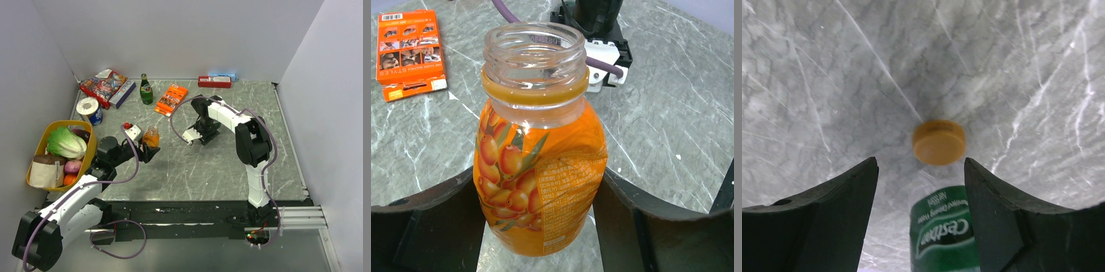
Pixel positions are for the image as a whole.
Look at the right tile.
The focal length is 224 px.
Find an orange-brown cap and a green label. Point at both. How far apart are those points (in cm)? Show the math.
Orange-brown cap: pixel (938, 142), depth: about 16.1 cm
Green label: pixel (943, 232), depth: about 14.3 cm
Gap across the image: about 5.8 cm
Depth gap = 16.1 - 14.3 = 1.8 cm
Distance = sqrt(gap across the image^2 + depth gap^2) = sqrt(5.8^2 + 1.8^2) = 6.1 cm
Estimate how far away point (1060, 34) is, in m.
0.115
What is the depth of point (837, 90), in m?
0.139
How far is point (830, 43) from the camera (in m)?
0.117
